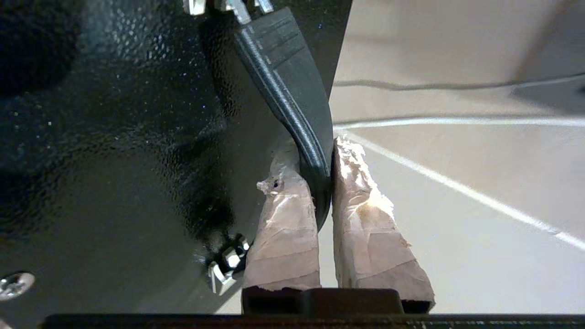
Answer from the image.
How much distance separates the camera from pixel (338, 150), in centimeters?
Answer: 11.0 cm.
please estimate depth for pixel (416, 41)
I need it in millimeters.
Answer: 277 mm.
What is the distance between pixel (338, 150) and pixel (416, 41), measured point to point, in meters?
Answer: 0.224 m.
